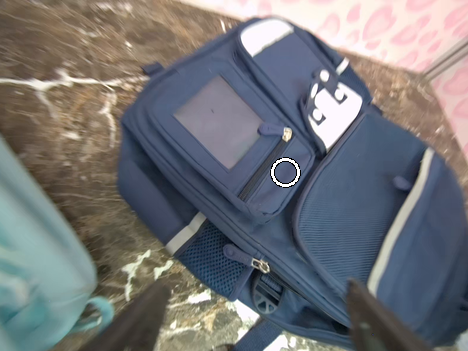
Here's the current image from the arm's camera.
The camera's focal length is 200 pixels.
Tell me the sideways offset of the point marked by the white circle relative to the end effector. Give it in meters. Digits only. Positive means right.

0.036

